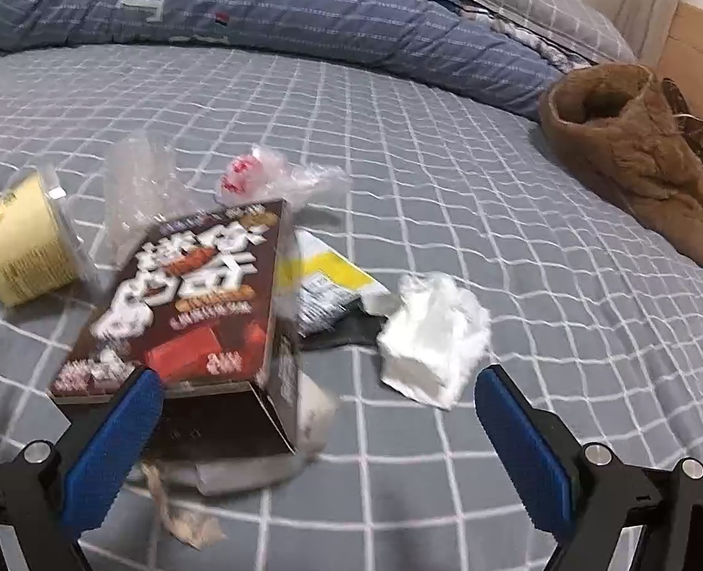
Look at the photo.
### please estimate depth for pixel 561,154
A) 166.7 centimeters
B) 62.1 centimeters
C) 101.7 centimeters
B)

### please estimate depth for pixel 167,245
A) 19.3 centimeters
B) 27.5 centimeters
A)

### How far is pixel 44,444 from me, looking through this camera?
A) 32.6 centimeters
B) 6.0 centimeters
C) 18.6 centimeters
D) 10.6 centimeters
B)

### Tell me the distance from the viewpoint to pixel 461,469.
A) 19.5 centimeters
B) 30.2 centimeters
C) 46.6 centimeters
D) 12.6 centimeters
A)

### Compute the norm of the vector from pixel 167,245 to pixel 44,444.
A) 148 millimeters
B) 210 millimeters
A)

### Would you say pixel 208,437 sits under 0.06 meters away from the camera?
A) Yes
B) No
B)

